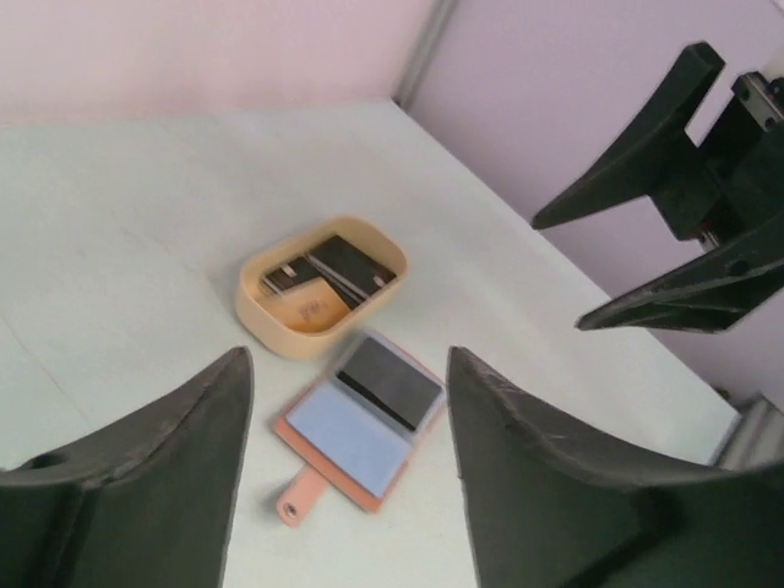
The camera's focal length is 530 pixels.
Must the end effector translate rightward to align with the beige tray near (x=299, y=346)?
No

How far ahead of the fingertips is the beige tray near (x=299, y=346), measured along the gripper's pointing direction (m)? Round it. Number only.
0.17

